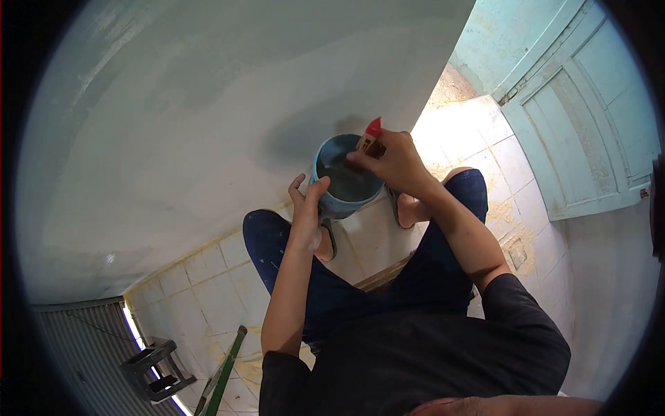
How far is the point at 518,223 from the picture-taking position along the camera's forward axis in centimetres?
86.6

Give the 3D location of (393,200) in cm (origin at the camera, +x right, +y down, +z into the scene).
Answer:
(22.2, -3.5, 88.4)

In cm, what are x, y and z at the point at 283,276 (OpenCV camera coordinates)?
(-10.3, 12.2, 35.9)

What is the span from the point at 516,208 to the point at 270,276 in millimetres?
1203

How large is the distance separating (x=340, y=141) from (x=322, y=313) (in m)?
0.382

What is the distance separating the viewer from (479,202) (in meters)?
0.367

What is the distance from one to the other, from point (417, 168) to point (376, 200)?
24.45 inches

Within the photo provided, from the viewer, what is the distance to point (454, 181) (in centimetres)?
39.5

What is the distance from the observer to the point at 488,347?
0.615 feet

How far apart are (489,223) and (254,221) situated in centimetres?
102.0

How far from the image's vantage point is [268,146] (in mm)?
459

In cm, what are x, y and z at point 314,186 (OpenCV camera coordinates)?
(-4.2, -3.4, 33.6)

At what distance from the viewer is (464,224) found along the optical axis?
0.319m

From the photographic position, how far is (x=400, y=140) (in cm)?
29.5

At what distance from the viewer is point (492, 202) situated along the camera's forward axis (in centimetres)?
89.9

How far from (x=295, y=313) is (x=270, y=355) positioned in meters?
0.104

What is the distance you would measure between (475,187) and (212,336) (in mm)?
1347

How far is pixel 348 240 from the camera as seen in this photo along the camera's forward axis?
910 millimetres
